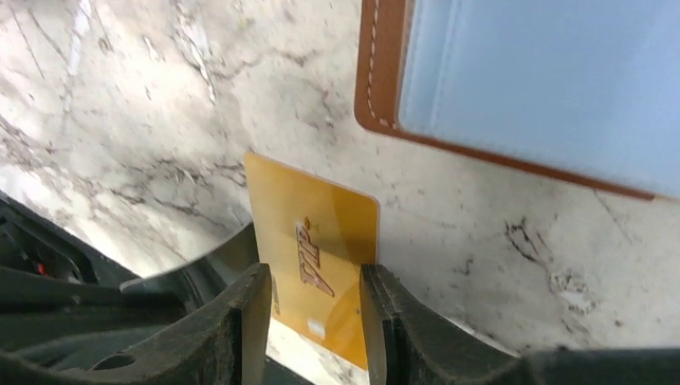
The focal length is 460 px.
Input: Is the surface at (x=408, y=30) at a shallower depth than the surface at (x=344, y=109)? Write 1 for yes and 0 for no.
Output: 1
Input: Depth-wise, the surface at (x=564, y=231) or the surface at (x=610, y=61): which comes first?
Output: surface at (x=610, y=61)
Input: What margin of depth does the surface at (x=488, y=189) have over the surface at (x=385, y=16)? Report lengths in meters. No need to be exact. Digits only.
Output: 0.03
Input: Depth of the surface at (x=656, y=281) from the viewer? Report lengths in meters. No need to be exact. Digits only.
Output: 0.10
Input: So how far is the surface at (x=564, y=231) from the surface at (x=408, y=30)? Report lengths in meters. No need to be exact. Digits only.
Output: 0.06
